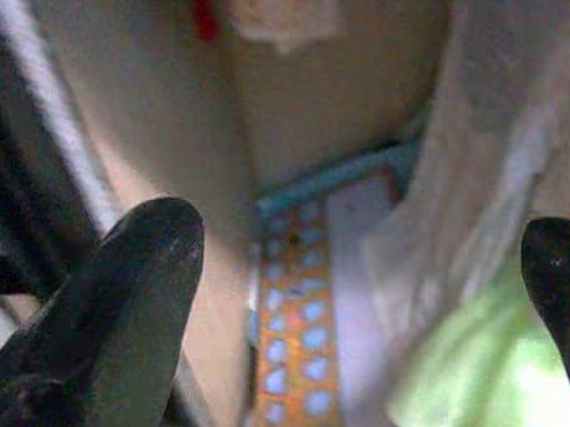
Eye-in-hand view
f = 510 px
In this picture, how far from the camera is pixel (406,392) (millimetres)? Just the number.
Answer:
380
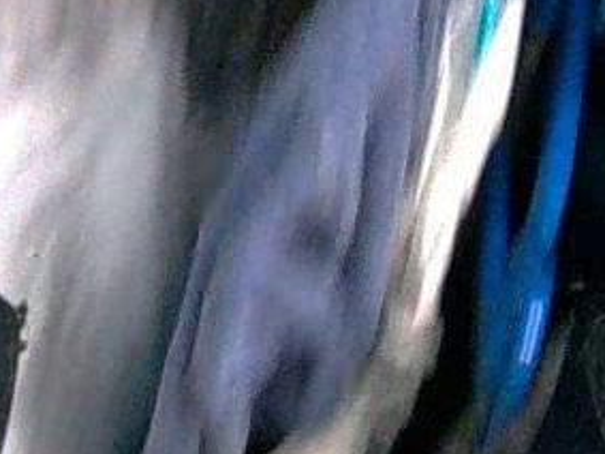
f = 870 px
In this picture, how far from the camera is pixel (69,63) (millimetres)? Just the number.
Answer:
248
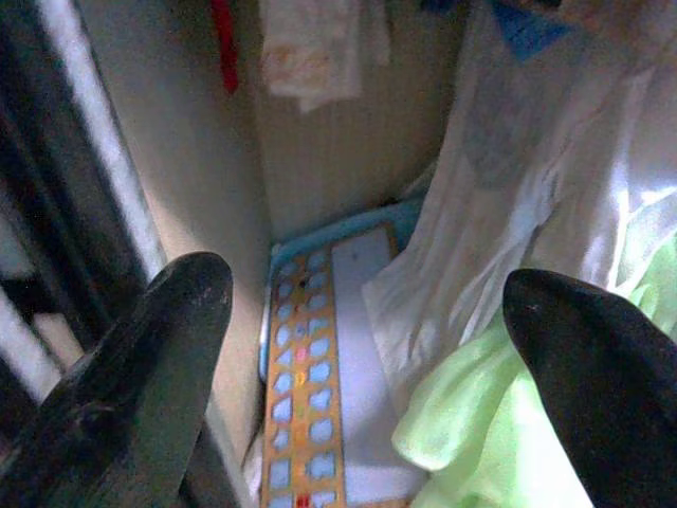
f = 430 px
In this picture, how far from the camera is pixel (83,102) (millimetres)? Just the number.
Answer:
124
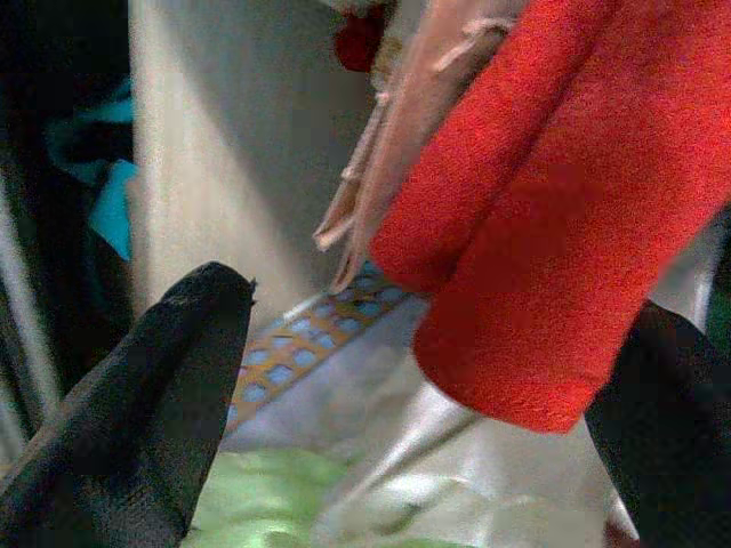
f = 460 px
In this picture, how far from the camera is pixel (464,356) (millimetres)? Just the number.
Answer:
77
